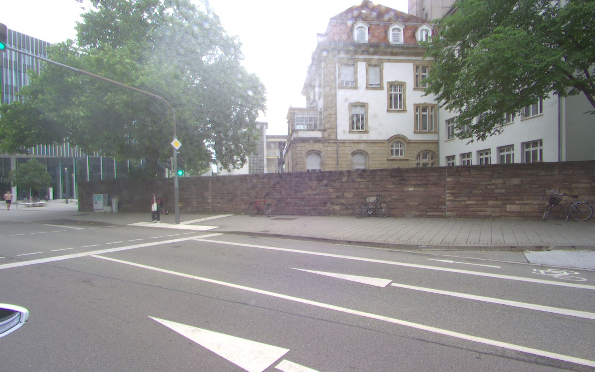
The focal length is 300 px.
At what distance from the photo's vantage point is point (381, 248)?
8584 millimetres

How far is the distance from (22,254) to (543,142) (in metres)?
26.0

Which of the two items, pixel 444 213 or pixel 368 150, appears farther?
pixel 368 150

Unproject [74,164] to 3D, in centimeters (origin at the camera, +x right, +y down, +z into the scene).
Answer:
(-4343, -513, 5920)

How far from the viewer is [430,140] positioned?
31.5 meters

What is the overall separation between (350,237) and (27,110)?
2004cm

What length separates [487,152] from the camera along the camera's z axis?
25.0 metres

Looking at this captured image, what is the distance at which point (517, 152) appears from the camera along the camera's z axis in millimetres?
21731

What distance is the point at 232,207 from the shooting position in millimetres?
18078

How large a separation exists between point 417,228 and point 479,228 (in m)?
2.12

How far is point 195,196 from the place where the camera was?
1929 cm

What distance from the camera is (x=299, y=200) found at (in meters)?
16.3

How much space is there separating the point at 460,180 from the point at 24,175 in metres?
51.1

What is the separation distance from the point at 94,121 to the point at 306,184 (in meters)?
12.3

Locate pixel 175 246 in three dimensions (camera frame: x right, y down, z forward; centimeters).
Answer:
(-352, 151, 877)

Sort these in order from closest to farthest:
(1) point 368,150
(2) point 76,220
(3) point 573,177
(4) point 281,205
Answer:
(3) point 573,177, (4) point 281,205, (2) point 76,220, (1) point 368,150

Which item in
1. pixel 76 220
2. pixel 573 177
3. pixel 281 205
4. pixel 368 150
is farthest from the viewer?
pixel 368 150

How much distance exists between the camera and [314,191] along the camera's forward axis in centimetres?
1596

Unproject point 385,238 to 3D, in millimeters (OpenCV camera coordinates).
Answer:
(2724, 1384, 9406)

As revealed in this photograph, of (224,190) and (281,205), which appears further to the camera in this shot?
(224,190)

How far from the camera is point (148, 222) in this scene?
1617 cm

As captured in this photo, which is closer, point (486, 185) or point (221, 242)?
point (221, 242)

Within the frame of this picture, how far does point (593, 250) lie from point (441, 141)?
83.1 feet
